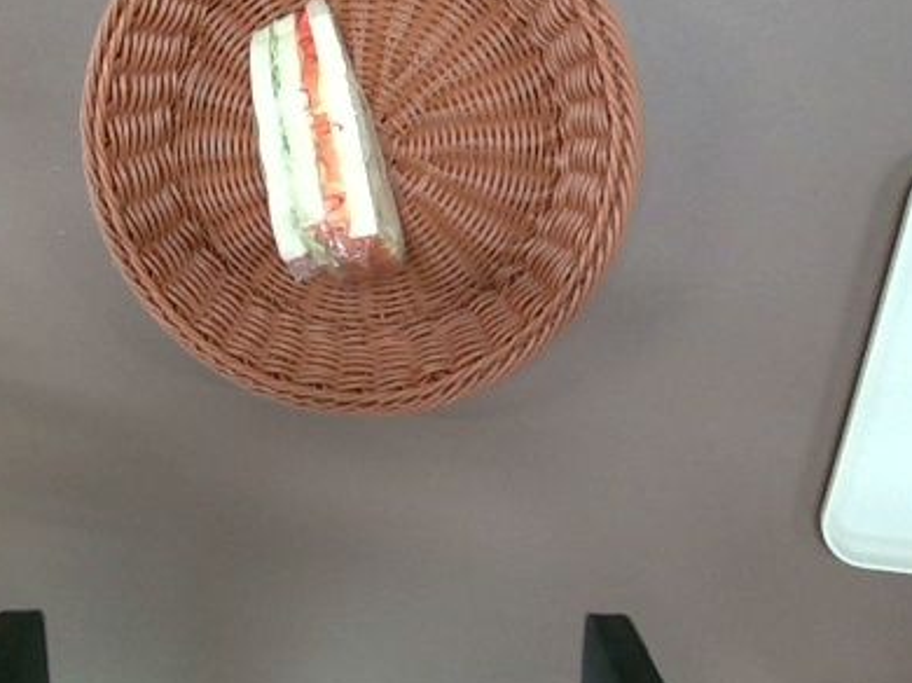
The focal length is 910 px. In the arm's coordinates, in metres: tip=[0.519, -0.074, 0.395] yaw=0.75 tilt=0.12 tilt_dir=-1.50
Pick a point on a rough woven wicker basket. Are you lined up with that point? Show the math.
Rough woven wicker basket: at (473, 12)
Going straight down, the gripper lands at: (413, 257)
Gap right in the picture: about 0.033 m
Gap up in the picture: about 0.134 m
Picture right, in the arm's axes = (cos(yaw), sin(yaw)) = (cos(0.75), sin(0.75)) = (0.732, 0.682)
Picture up, in the arm's axes = (-sin(yaw), cos(yaw)) = (-0.682, 0.732)
Move = gap right * picture right + gap up * picture up = 0.033 * (0.732, 0.682) + 0.134 * (-0.682, 0.732) = (-0.067, 0.121) m
Goal = tip + move = (0.519, -0.074) + (-0.067, 0.121) = (0.452, 0.047) m
Distance to move = sqrt((-0.067)^2 + 0.121^2) = 0.138 m
Lined up (within 0.02 m)? 0.138 >= 0.02, so no
